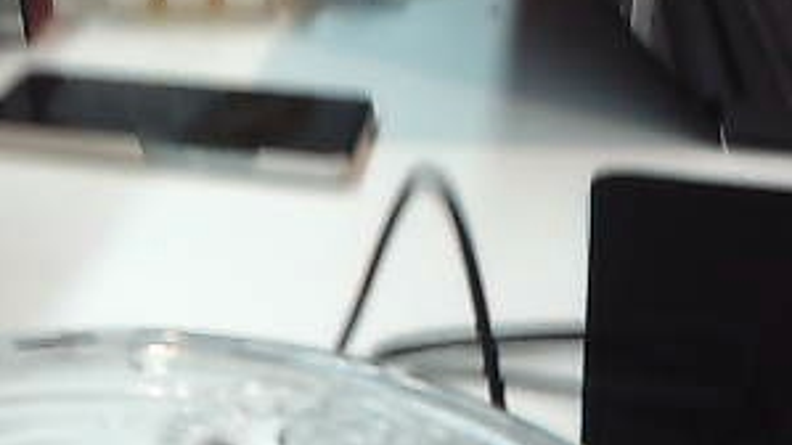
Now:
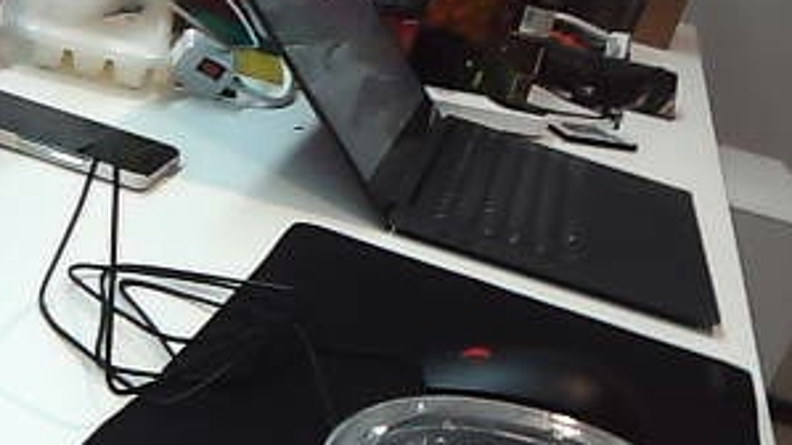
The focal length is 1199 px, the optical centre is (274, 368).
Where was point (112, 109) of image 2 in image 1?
[239, 56]
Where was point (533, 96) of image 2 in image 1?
out of view
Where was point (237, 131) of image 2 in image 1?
[418, 41]
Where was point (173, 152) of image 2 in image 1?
[362, 106]
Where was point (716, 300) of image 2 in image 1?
out of view
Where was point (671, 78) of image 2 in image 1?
out of view
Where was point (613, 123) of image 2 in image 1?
out of view
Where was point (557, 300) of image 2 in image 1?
out of view
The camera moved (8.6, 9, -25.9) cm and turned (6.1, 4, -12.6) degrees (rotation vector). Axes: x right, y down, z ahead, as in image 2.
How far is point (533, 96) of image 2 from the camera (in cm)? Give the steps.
Same point in image 1: out of view, so can't triangulate
Estimated depth ≈ 121.2 cm
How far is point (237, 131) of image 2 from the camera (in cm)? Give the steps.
Same point in image 1: (418, 41)
Lens distortion: small
Without the rotation = (418, 41) rotated by (-6.1, -4, 12.6) degrees = (384, 205)
Disparity in x = 384 - 237 = 147 px
Pixels from centre = 384 - 274 = 110 px
Depth = (focal length × move right - pixels from centre × move ahead) / disparity = (1199 × 8.6 - 110 × (-25.9)) / 147 = (10311.4 - (-2849)) / 147 = 13160.4 / 147 = 89.5 cm
